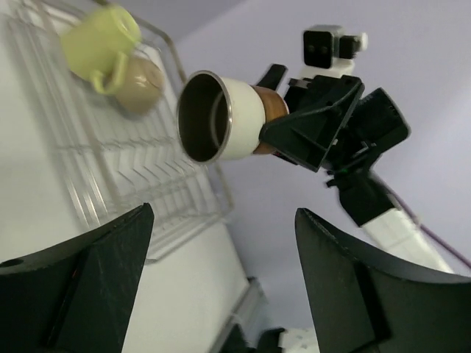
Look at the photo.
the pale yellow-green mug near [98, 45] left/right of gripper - left
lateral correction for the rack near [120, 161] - left
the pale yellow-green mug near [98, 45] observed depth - 42.9 cm
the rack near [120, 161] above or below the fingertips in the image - above
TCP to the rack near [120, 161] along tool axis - 27.2 cm
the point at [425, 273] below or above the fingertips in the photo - below
